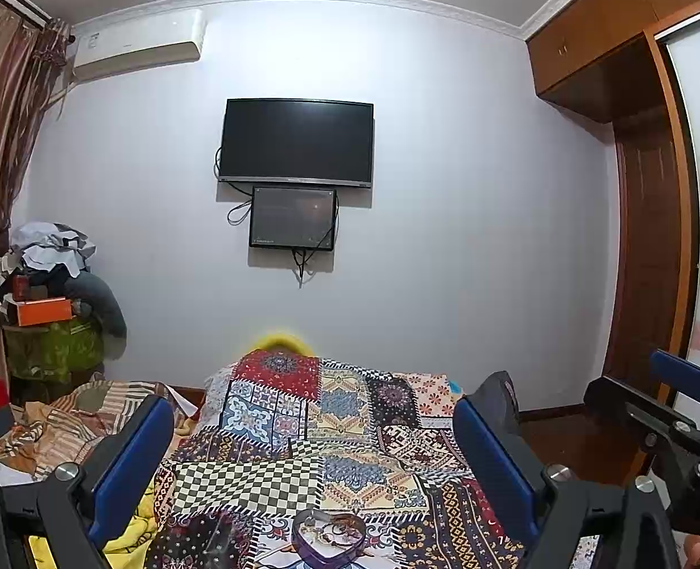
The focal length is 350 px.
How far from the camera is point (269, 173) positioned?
1532 mm

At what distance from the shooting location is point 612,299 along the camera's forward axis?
1.88 meters

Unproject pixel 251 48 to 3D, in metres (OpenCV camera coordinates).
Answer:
(-0.489, -1.282, 1.516)

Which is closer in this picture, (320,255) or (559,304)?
(320,255)

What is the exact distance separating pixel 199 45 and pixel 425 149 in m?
1.33

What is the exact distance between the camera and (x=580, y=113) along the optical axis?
175.9cm

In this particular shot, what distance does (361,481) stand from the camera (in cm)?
49.9

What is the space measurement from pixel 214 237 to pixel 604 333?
8.119 ft

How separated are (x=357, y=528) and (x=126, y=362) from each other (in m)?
1.72

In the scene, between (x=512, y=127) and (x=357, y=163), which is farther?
(x=512, y=127)

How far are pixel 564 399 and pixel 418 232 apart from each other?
1.52 metres

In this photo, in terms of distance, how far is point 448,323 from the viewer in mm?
1771

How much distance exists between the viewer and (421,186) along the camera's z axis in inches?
66.37

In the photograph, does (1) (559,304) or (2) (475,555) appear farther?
(1) (559,304)

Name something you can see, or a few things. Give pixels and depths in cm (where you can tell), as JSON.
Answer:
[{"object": "purple heart-shaped box", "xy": [330, 542], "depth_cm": 36.1}, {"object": "wardrobe", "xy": [601, 25]}, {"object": "patchwork cloth", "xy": [346, 447]}, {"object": "striped blanket", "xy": [96, 418], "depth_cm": 83.5}]

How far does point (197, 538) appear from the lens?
0.36 meters

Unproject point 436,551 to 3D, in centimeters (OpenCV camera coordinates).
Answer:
(13.5, 37.3, 37.8)

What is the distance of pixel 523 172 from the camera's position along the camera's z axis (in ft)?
5.72
